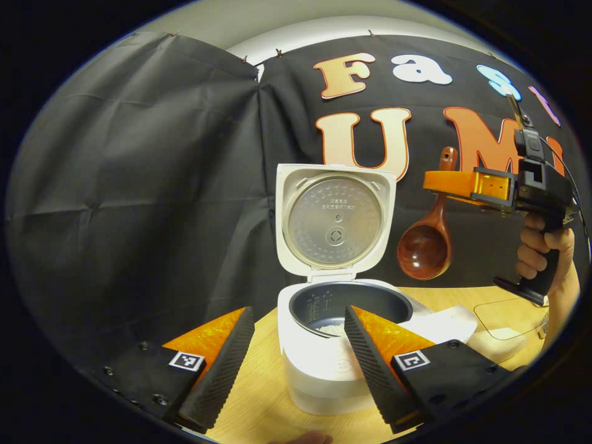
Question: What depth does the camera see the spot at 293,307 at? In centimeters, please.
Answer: 27.8 centimeters.

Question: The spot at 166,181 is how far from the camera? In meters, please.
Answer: 0.483 meters.

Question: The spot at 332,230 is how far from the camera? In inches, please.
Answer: 14.8 inches.

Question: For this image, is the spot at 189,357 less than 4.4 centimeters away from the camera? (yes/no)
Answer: No.

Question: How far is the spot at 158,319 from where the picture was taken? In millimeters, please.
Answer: 427 millimeters.

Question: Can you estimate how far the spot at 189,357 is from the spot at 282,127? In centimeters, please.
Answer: 91.1 centimeters.

